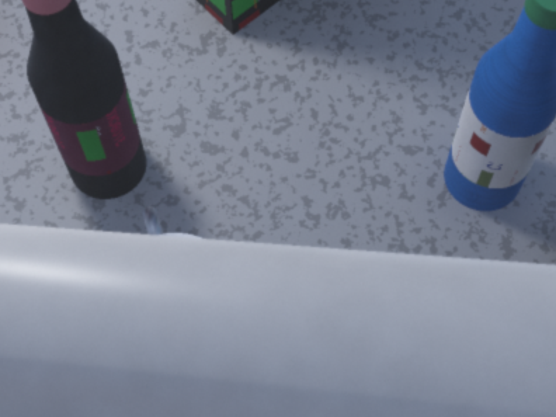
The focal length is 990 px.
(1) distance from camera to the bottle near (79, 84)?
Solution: roughly 24.6 in
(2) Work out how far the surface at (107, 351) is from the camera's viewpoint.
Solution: roughly 10.3 in
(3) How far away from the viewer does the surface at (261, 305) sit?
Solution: roughly 10.3 in
